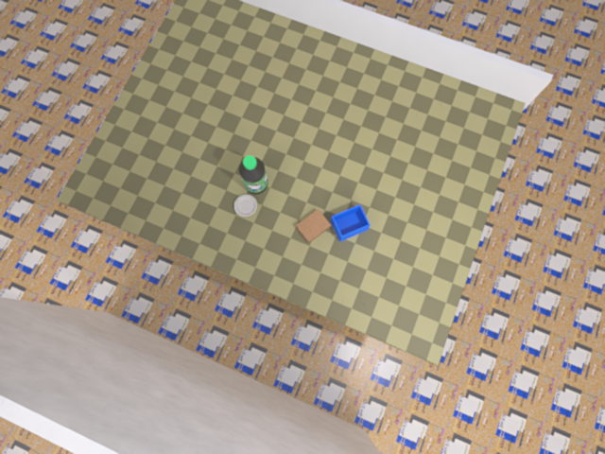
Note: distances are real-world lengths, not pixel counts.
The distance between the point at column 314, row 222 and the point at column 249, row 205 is 177 mm.
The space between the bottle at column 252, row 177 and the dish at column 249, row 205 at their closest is 8 mm.
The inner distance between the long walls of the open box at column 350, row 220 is 51 mm.
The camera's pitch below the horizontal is 75 deg.
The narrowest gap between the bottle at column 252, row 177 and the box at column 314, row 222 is 128 mm.
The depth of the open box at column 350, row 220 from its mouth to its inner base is 46 mm.
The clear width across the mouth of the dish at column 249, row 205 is 51 mm.
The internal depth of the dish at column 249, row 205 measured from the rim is 8 mm.
